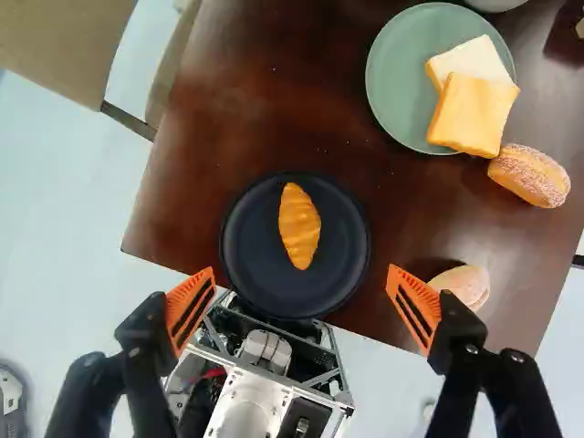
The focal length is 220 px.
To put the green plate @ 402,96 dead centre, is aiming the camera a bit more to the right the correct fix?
Yes
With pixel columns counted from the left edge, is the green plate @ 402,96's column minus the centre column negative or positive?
Positive
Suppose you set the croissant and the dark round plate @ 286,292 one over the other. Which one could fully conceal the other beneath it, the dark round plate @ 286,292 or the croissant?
The dark round plate
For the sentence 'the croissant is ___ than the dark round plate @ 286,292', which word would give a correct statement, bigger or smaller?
Smaller
